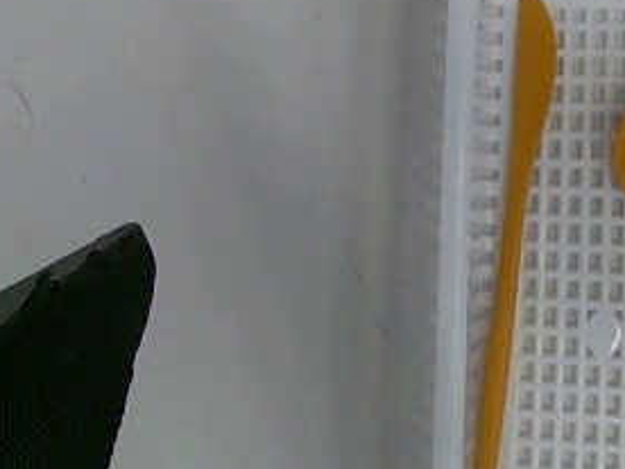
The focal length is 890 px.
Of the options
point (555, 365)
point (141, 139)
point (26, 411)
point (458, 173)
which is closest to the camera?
point (26, 411)

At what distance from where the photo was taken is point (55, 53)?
0.343 meters

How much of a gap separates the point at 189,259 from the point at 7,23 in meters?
0.116

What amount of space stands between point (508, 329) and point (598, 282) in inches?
1.38

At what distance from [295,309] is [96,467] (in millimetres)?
194

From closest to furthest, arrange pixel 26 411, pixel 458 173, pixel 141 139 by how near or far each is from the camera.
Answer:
pixel 26 411 → pixel 458 173 → pixel 141 139

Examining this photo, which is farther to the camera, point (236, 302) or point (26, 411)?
point (236, 302)

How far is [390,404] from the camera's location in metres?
0.318

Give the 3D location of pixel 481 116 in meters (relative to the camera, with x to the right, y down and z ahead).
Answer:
(0.057, -0.040, 0.295)

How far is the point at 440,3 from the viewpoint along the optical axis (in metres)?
0.307

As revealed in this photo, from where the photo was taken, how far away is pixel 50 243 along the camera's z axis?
34.7 centimetres

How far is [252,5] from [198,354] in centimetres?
12.9

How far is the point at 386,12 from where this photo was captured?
312 millimetres

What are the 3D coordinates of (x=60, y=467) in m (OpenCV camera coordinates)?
(-0.031, 0.029, 0.120)

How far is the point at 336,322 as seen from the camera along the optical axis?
1.055 feet

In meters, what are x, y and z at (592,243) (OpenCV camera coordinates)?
(0.096, 0.003, 0.297)

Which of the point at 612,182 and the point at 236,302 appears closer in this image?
the point at 612,182

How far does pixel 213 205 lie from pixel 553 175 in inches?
4.85

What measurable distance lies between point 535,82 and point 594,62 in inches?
0.85

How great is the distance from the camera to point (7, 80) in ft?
1.143

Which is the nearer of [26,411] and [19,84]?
[26,411]

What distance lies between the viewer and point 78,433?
0.125 m

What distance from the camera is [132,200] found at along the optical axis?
338 mm
